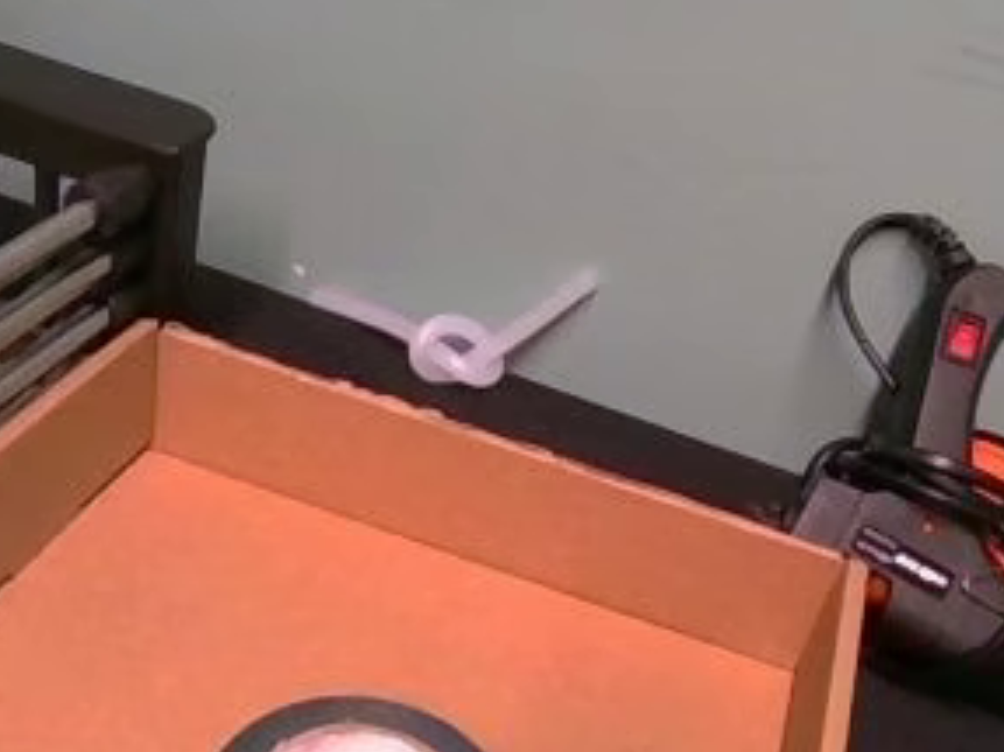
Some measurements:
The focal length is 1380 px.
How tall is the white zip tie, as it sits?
I'd say 1.4 in.
